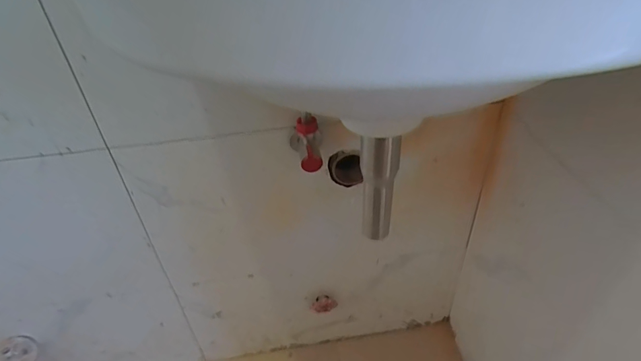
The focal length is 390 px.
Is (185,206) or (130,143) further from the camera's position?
(185,206)

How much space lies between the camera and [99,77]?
1.530ft

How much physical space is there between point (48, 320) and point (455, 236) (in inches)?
30.51

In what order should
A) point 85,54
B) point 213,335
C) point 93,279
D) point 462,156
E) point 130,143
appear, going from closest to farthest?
1. point 85,54
2. point 130,143
3. point 462,156
4. point 93,279
5. point 213,335

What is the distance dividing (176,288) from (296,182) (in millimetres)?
316

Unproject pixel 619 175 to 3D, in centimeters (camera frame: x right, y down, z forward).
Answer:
(28.8, -0.5, 37.5)

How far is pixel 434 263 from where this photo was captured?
2.507 feet

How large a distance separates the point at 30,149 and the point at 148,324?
0.408 m

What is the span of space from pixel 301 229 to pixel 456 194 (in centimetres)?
26.9

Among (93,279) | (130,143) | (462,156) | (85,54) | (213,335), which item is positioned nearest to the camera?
(85,54)

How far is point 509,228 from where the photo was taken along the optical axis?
585 millimetres

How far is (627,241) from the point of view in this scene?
1.238 feet

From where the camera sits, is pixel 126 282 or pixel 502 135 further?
pixel 126 282

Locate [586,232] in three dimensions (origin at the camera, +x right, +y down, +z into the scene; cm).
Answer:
(29.5, 5.7, 43.1)

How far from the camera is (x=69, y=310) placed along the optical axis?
0.716 metres

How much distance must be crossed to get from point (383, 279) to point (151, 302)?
0.442 metres

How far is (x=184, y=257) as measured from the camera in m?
0.671

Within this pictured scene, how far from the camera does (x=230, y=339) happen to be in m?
0.825

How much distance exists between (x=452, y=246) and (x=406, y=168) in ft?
0.762

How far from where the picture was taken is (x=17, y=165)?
0.530m

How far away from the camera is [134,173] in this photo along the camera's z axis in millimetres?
555

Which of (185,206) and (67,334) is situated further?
(67,334)

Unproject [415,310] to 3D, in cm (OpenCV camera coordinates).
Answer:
(21.1, 28.9, 86.3)
